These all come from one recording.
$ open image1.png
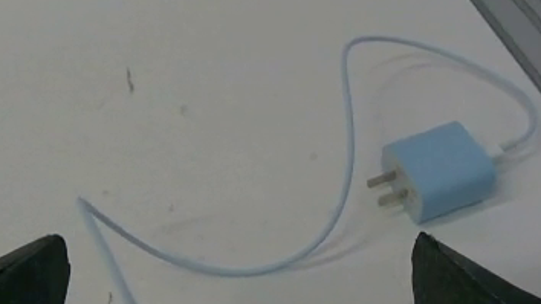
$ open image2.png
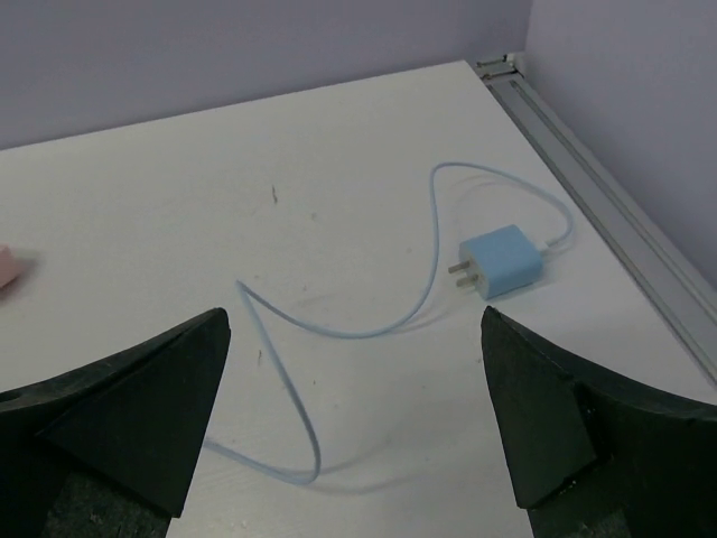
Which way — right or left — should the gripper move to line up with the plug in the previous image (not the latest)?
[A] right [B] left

[A]

